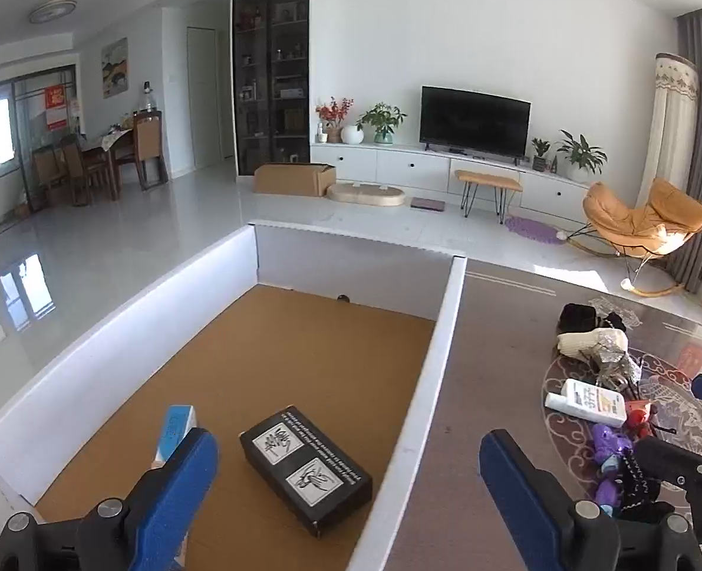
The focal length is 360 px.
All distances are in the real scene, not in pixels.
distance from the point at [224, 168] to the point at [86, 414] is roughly 433 cm
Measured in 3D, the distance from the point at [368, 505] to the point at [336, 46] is 331 cm.
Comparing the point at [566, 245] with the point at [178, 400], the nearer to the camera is the point at [178, 400].
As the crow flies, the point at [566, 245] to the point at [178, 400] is 250 cm.
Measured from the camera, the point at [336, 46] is 266 cm away.
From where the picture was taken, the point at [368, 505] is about 25 cm away.
